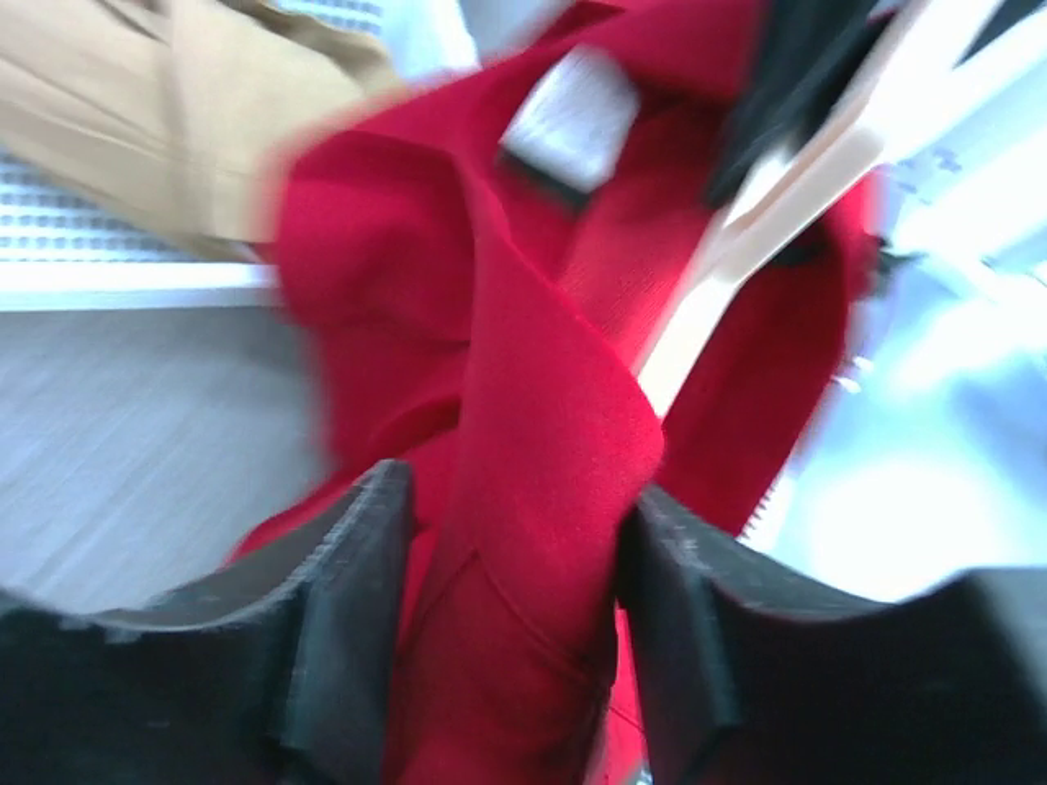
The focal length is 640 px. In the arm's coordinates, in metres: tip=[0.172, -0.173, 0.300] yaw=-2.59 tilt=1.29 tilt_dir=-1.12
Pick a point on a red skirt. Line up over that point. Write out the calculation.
Red skirt: at (540, 409)
Going straight down, the gripper lands at: (510, 474)
Error right in the image ≈ -0.007 m, ignoring height (the point only appears right of the landing spot because of the viewpoint)
Error up in the image ≈ 0.001 m
Image right, in the arm's axes = (cos(yaw), sin(yaw)) = (cos(-2.59), sin(-2.59)) = (-0.852, -0.524)
Image up, in the arm's axes = (-sin(yaw), cos(yaw)) = (0.524, -0.852)
Move = error right * image right + error up * image up = -0.007 * (-0.852, -0.524) + 0.001 * (0.524, -0.852) = (0.006, 0.003) m
Goal = tip + move = (0.172, -0.173) + (0.006, 0.003) = (0.178, -0.170) m
Length of the move = sqrt(0.006^2 + 0.003^2) = 0.007 m
Lined up before the move (within 0.02 m)? 0.007 < 0.02, so yes
